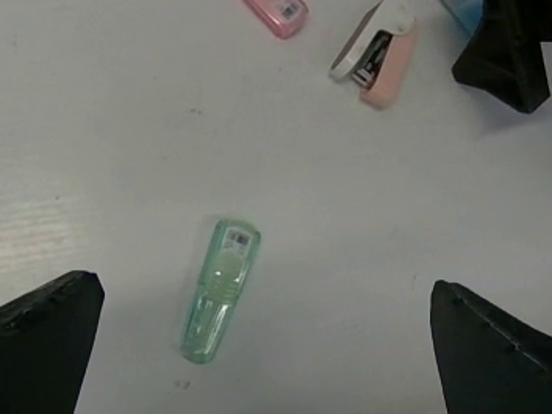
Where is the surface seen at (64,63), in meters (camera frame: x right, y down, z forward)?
(-0.119, -0.081, 0.349)

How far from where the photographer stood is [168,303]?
0.352 meters

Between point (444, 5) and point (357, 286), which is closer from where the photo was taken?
point (357, 286)

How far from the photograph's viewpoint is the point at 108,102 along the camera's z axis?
0.354 meters

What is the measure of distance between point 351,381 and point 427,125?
0.587 ft

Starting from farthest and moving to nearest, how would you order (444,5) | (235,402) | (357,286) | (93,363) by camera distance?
(444,5) → (357,286) → (235,402) → (93,363)

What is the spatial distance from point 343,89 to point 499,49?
0.324ft

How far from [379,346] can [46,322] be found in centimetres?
30.0

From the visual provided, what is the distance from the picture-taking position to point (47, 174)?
1.115ft

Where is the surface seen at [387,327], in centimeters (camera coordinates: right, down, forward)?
(7.2, 7.8, 39.4)

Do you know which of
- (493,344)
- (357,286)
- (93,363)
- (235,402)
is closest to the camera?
(493,344)

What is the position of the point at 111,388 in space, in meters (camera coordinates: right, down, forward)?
(-0.091, 0.100, 0.338)

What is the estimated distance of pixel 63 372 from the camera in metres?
0.130

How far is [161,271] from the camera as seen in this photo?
353 millimetres

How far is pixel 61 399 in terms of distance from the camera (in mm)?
129

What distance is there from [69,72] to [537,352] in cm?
31.6

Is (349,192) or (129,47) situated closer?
(129,47)

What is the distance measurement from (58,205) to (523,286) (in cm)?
31.4

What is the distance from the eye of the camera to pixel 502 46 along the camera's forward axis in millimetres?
364

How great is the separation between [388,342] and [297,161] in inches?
5.13

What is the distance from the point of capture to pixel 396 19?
39.1cm

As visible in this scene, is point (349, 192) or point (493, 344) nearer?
point (493, 344)

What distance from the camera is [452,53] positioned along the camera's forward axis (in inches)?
17.02
